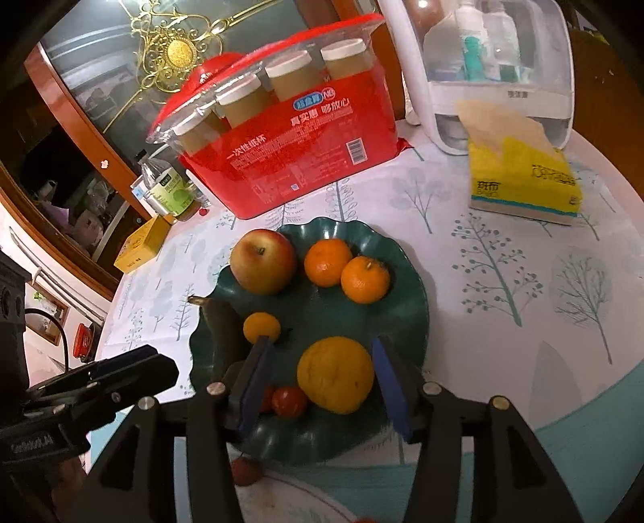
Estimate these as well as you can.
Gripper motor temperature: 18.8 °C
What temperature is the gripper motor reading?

The gripper motor is reading 18.8 °C.

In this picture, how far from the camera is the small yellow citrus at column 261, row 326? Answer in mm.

215 mm.

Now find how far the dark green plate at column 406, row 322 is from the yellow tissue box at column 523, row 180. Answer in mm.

182 mm.

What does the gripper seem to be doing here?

It seems to be reaching to pick up or place a piece of produce at the dish.

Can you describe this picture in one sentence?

A black two-fingered gripper reaches over a table with a tree-patterned cloth, where a dish of fruit and vegetables sits in front of some packages and bottles.

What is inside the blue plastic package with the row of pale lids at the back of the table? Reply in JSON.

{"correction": "The package is red and clear, not blue", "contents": "several containers with pale lids"}

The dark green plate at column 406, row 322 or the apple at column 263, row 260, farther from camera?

The apple.

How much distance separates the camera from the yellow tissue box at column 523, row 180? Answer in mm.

165 mm.

